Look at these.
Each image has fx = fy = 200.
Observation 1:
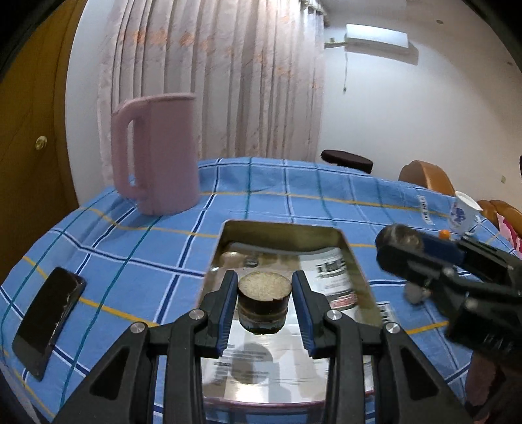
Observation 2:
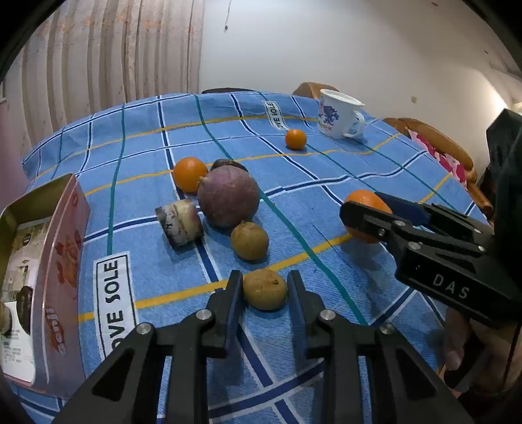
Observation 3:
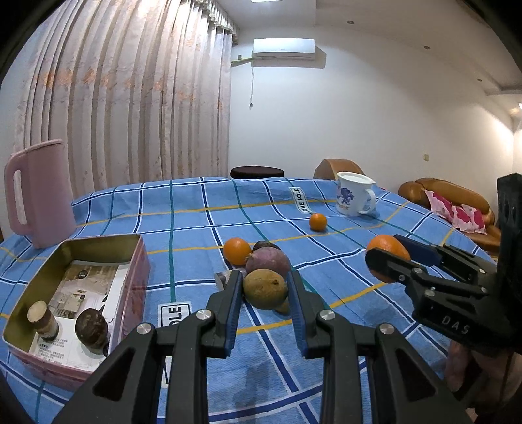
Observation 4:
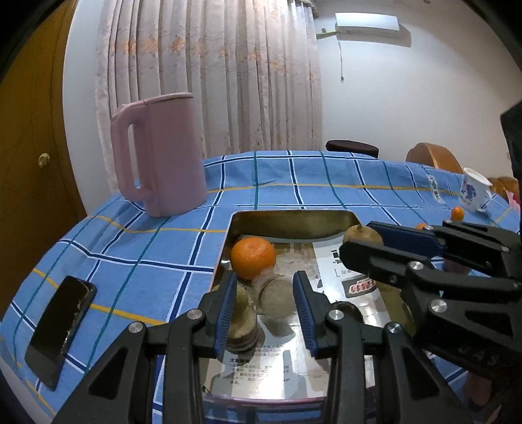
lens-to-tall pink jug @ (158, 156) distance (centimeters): 28.4
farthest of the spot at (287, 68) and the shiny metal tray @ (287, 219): spot at (287, 68)
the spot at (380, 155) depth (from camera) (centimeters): 220.5
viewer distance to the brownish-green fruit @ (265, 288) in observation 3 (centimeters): 11.0
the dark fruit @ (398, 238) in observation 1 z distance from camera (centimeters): 10.8
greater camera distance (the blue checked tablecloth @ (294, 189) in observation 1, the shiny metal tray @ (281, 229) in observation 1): blue checked tablecloth
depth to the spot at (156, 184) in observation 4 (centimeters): 30.3
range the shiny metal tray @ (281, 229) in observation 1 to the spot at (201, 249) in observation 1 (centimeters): 10.8
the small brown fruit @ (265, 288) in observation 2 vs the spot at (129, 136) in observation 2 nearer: small brown fruit @ (265, 288) in observation 2
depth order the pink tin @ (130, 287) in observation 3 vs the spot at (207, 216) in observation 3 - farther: spot at (207, 216) in observation 3
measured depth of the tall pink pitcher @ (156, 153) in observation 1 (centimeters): 28.2
